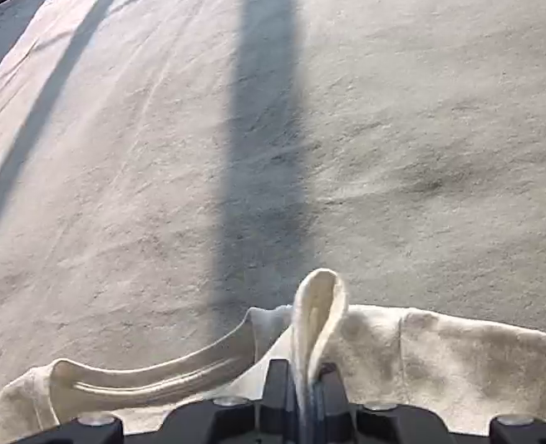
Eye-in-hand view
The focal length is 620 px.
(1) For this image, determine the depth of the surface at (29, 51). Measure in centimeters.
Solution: 106.0 cm.
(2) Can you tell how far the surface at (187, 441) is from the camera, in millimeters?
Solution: I'd say 85 mm.
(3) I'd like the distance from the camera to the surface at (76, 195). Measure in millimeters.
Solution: It's roughly 537 mm from the lens.
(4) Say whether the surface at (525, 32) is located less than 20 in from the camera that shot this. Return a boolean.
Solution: true
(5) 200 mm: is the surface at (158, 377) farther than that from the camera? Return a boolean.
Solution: true
